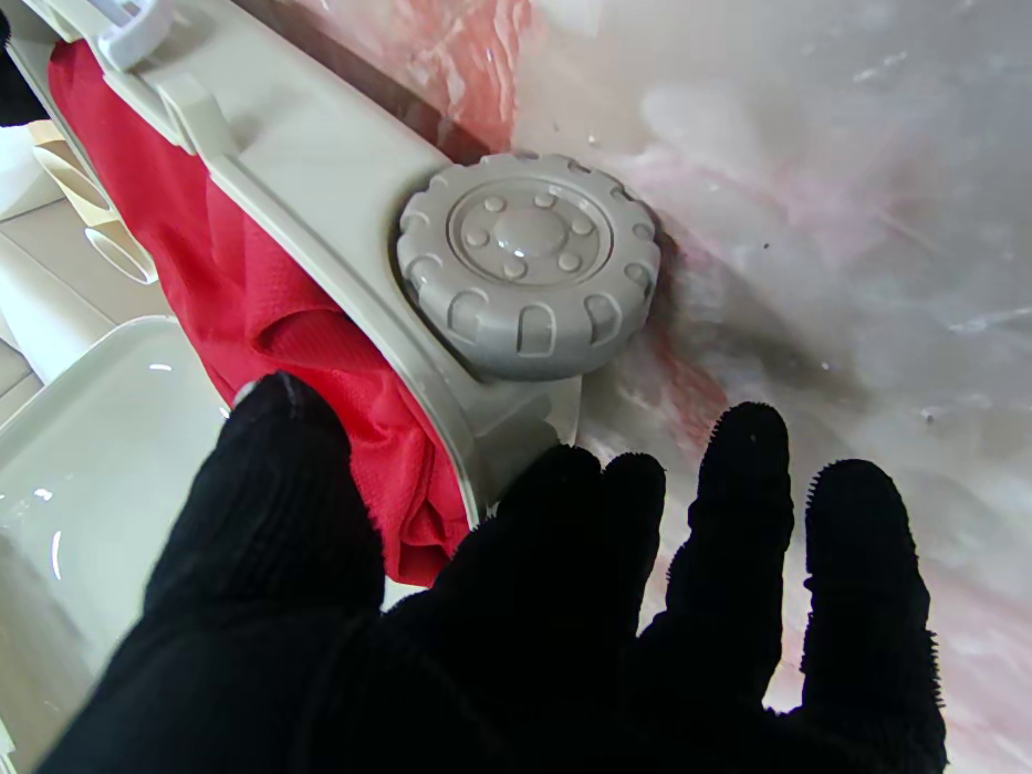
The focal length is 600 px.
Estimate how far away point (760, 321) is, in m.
0.136
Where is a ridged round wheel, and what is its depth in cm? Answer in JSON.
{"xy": [529, 252], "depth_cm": 11.7}
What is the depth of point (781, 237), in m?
0.120
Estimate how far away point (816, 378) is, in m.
0.134
